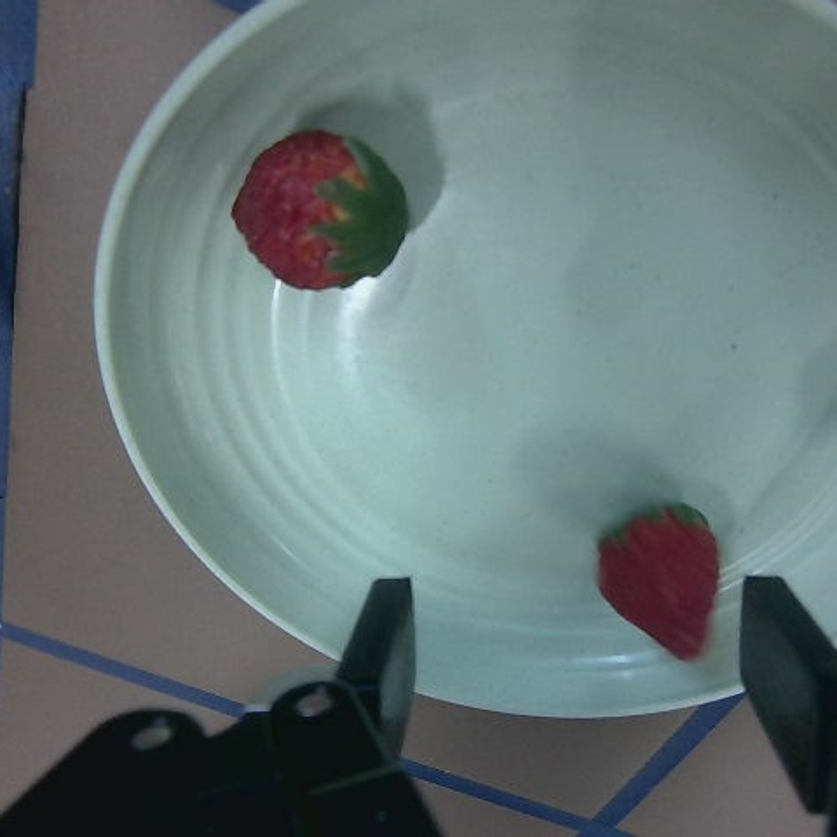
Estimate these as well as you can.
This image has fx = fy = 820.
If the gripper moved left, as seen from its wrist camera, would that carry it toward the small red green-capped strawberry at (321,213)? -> Yes.
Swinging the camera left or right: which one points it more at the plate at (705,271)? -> Right.
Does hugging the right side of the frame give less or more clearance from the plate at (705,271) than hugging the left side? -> Less.
